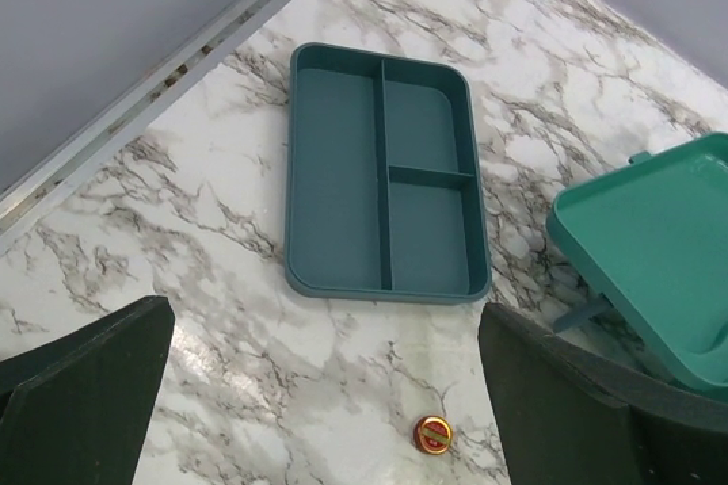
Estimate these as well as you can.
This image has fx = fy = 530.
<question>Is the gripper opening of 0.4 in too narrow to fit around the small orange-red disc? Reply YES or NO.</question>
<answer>YES.</answer>
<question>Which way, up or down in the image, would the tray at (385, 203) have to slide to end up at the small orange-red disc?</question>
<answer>Down.</answer>
